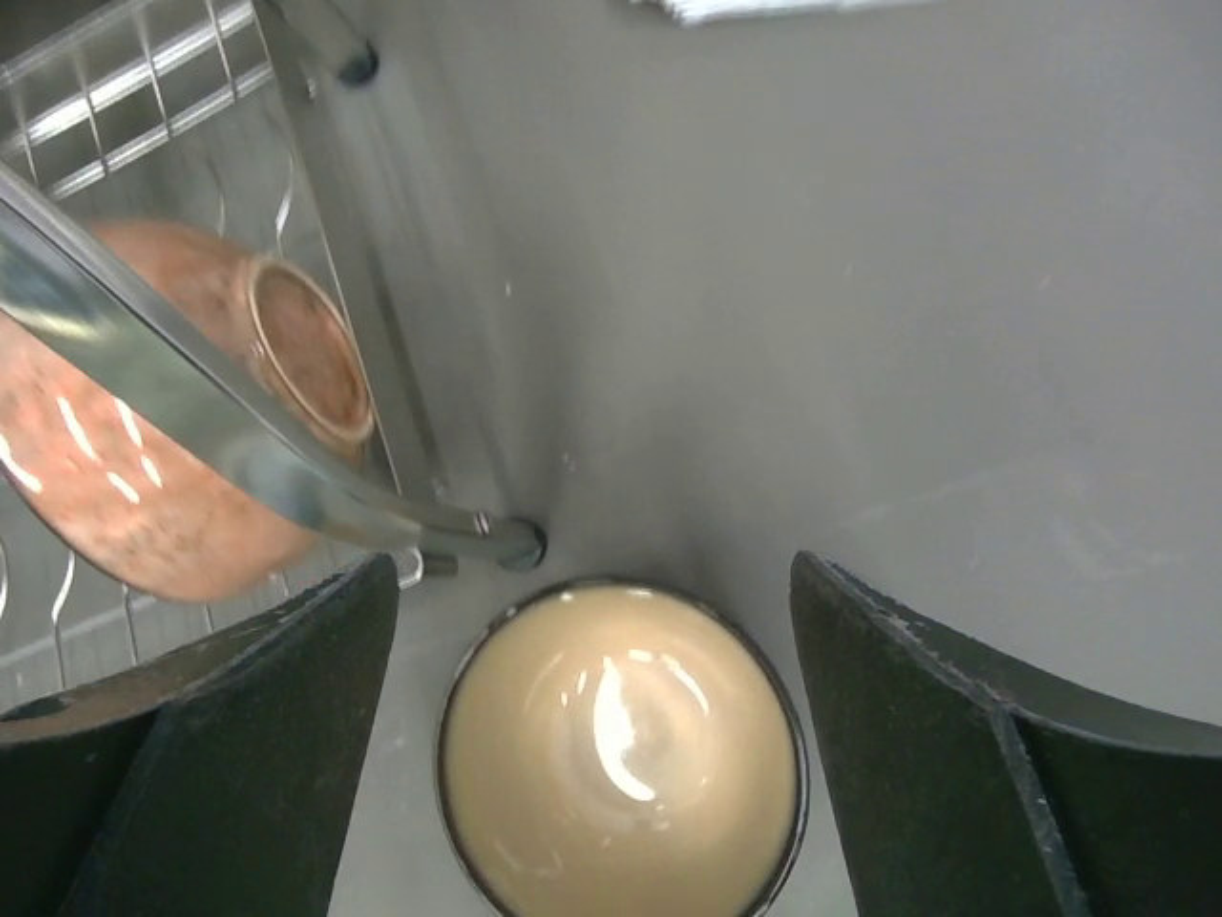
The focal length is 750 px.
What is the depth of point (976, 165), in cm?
30.2
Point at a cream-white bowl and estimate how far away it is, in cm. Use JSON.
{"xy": [621, 755], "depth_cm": 28.8}
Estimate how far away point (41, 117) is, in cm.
40.1
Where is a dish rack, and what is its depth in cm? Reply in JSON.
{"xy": [149, 113], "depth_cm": 39.7}
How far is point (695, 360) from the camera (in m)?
0.318
